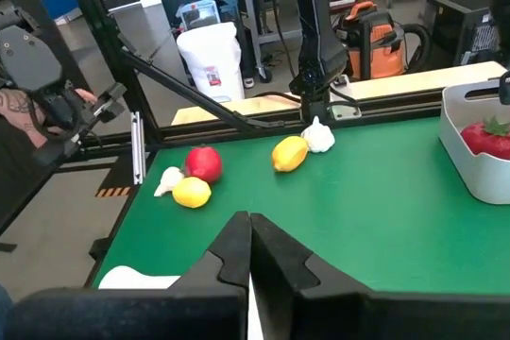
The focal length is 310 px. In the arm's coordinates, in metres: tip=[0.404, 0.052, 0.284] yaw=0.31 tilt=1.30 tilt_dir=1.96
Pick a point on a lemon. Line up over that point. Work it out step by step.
Lemon: pixel (290, 151)
Going straight down, the gripper lands: below the image
Offset right in the image ~ 0.040 m
Offset up in the image ~ 0.365 m
Image right, in the arm's axes = (cos(yaw), sin(yaw)) = (cos(0.31), sin(0.31)) = (0.952, 0.305)
Image up, in the arm's axes = (-sin(yaw), cos(yaw)) = (-0.305, 0.952)
Move = offset right * image right + offset up * image up = 0.040 * (0.952, 0.305) + 0.365 * (-0.305, 0.952) = (-0.073, 0.360) m
New position = tip + move = (0.404, 0.052) + (-0.073, 0.360) = (0.331, 0.412) m
Length of the move = sqrt((-0.073)**2 + 0.360**2) = 0.367 m
Lined up already (within 0.02 m)? 0.367 >= 0.02, so no
